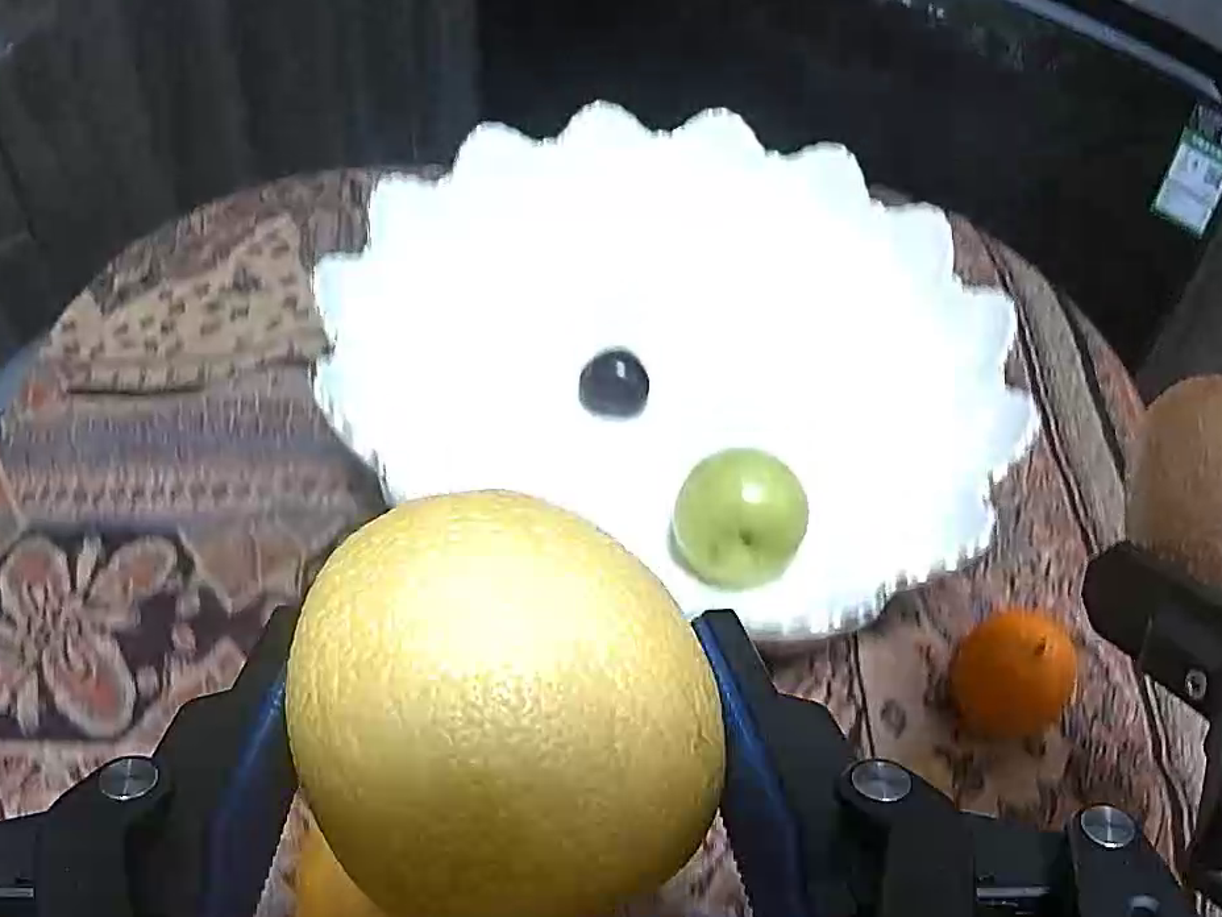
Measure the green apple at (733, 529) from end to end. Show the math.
Physical span ≈ 4.8 cm
Edge pixels: (707, 582), (771, 455)
Span in pixels = √((771 − 707)² + (582 − 455)²) = 142 px
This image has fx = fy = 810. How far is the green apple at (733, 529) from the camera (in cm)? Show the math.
Depth = focal length × physical span ÷ span in pixels = 810 × 4.8 ÷ 142 = 27.4 cm
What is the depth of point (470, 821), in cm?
7.4
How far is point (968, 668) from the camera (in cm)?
23.7
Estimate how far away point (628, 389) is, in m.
0.327
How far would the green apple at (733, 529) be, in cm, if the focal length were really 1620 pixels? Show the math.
Depth = focal length × physical span ÷ span in pixels = 1620 × 4.8 ÷ 142 = 54.8 cm
